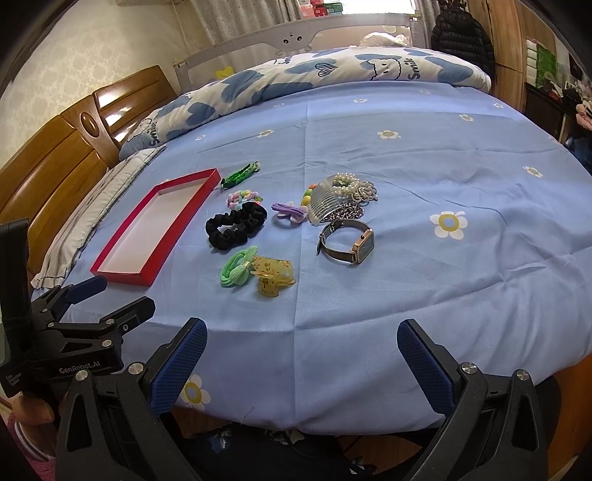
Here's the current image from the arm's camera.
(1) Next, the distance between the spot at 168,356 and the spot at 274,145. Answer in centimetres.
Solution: 51.1 centimetres
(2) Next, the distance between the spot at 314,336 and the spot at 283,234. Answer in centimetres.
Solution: 13.9 centimetres
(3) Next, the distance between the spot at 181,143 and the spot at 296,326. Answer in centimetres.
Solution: 93.2 centimetres
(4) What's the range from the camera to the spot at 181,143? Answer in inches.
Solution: 30.6 inches
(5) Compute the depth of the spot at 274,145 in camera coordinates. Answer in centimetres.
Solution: 48.9 centimetres
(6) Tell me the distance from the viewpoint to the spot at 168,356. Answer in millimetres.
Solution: 72 millimetres
